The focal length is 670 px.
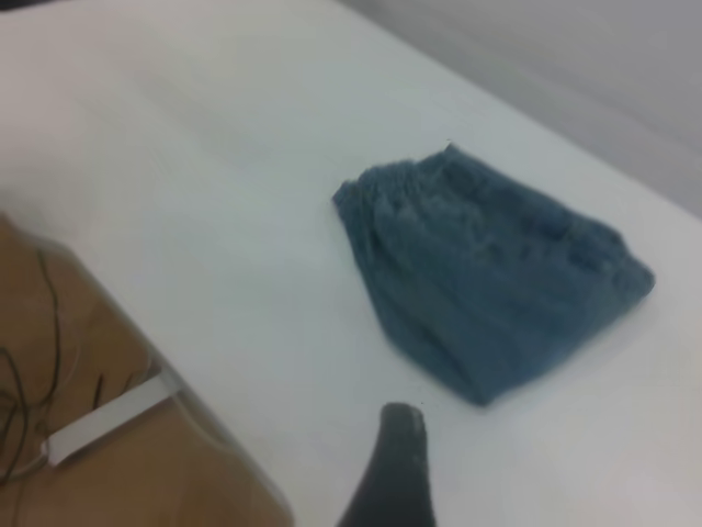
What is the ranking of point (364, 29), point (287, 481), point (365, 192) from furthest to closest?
point (364, 29), point (365, 192), point (287, 481)

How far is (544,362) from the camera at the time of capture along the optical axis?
55.4 cm

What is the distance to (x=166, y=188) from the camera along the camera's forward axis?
66.8cm

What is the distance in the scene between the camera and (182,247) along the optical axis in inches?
24.29

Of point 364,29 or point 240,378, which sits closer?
point 240,378

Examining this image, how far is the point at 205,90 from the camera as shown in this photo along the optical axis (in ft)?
2.612

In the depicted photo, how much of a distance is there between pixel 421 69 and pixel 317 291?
454 mm

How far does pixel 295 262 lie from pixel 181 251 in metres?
0.105

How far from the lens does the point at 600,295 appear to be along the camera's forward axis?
0.588 meters

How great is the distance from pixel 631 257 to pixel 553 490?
0.859ft

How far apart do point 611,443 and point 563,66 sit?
1.801ft

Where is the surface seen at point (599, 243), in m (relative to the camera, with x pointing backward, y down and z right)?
(-0.630, -0.026, 0.238)

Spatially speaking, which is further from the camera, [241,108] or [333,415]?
[241,108]

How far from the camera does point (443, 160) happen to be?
705 mm

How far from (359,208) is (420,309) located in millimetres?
138

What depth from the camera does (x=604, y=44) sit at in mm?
842

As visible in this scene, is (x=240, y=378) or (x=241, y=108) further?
(x=241, y=108)

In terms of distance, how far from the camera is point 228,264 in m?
0.611

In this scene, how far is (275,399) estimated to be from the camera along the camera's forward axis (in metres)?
0.517

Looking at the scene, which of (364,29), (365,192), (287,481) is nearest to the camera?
(287,481)

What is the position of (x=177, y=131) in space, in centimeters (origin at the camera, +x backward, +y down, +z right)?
(-73.3, -15.2, -18.4)

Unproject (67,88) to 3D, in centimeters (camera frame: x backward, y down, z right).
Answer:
(-75.5, -20.4, -31.2)

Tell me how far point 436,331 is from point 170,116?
1.323 feet
